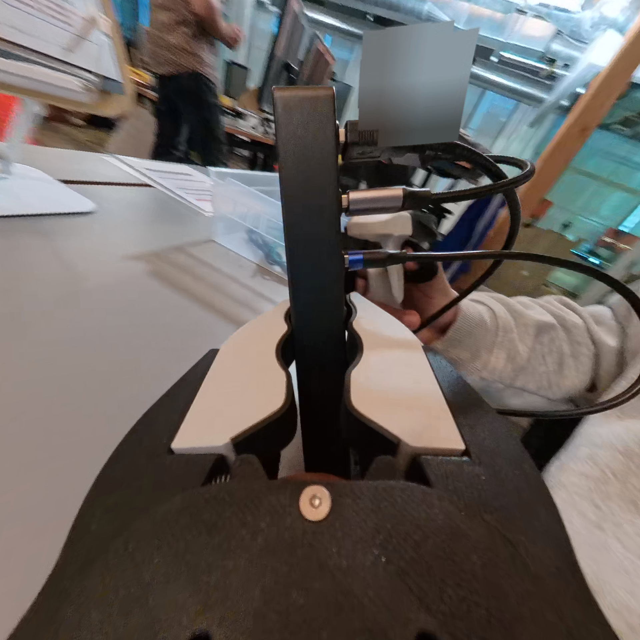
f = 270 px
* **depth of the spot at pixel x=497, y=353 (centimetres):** 29.0
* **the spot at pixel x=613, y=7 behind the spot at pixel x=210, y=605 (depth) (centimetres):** 237.4
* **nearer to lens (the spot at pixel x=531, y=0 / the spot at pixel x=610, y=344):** spot at pixel x=610, y=344
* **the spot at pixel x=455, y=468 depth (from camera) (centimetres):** 6.0
